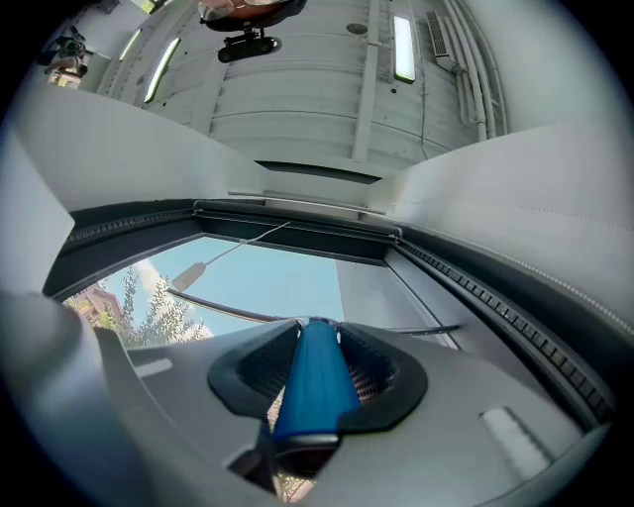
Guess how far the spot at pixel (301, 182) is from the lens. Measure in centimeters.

The camera is 106.6 cm from the spot at pixel (301, 182).

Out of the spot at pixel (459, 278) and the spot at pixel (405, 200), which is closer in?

It's the spot at pixel (459, 278).

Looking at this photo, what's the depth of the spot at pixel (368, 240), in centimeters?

42.2 cm.

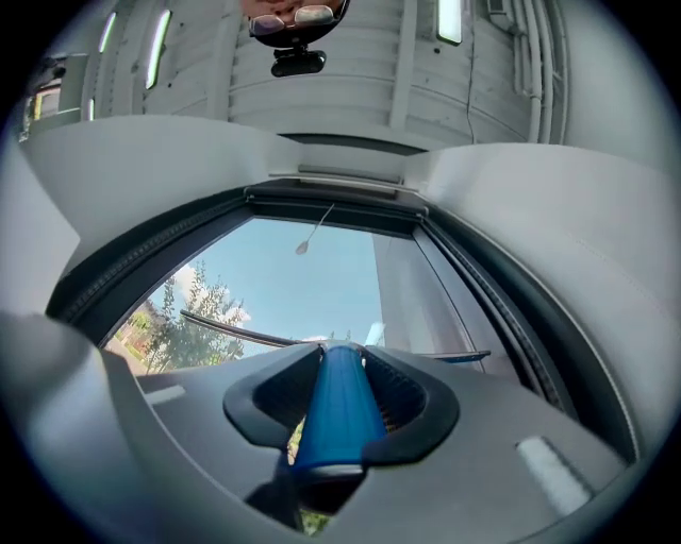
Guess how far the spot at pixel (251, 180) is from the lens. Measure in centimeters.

The camera is 57.8 cm from the spot at pixel (251, 180).

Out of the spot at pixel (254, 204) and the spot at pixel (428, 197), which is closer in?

It's the spot at pixel (254, 204).

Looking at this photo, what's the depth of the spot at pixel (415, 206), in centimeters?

52.9 cm.

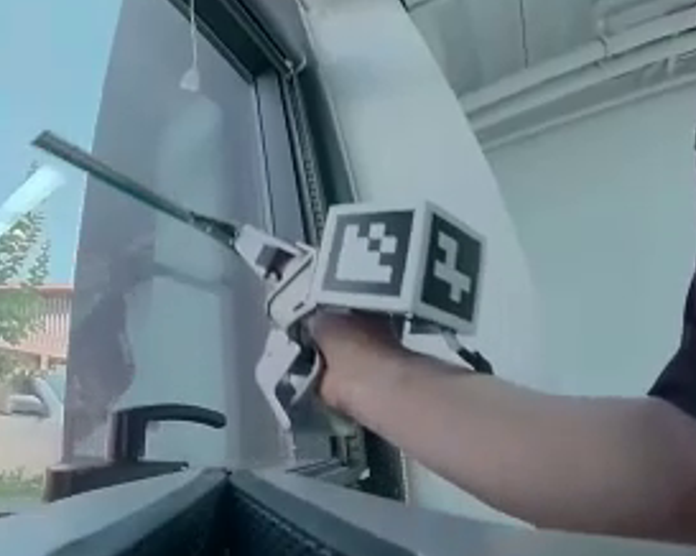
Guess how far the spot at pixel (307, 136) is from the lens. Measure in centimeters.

The camera is 67.7 cm from the spot at pixel (307, 136).

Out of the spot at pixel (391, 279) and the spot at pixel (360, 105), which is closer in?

It's the spot at pixel (391, 279).

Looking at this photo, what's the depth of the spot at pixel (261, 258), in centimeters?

29.9 cm.

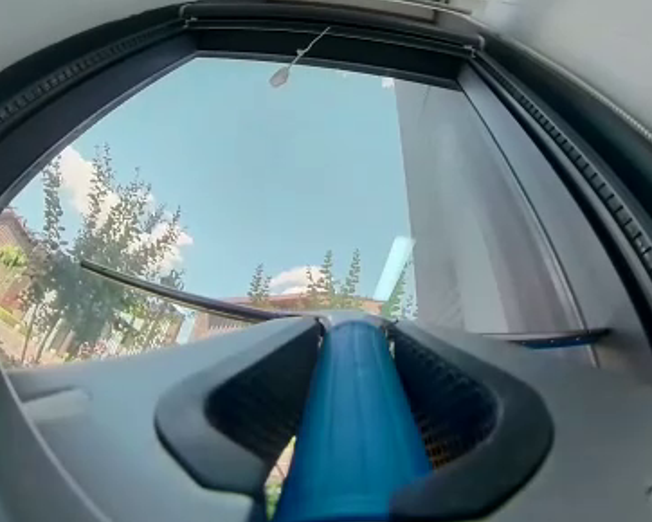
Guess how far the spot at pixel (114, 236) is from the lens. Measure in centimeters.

The camera is 247.8 cm from the spot at pixel (114, 236).

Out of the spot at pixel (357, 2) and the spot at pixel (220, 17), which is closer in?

It's the spot at pixel (220, 17).

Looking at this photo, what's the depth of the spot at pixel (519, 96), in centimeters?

27.0 cm.

